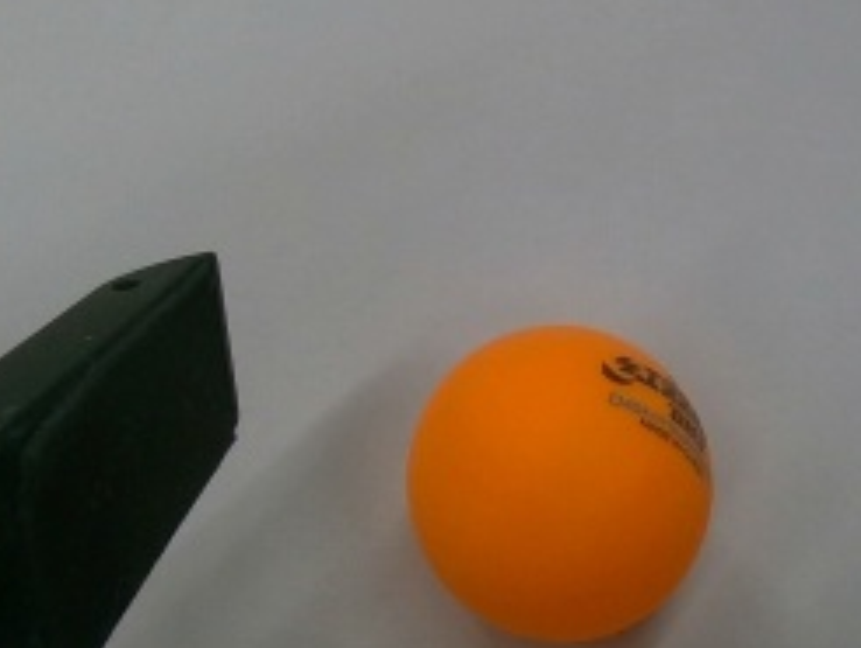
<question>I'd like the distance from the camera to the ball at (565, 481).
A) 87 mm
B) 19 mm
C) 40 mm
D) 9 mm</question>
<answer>A)</answer>
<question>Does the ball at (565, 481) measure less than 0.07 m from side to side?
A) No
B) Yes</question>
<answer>B)</answer>
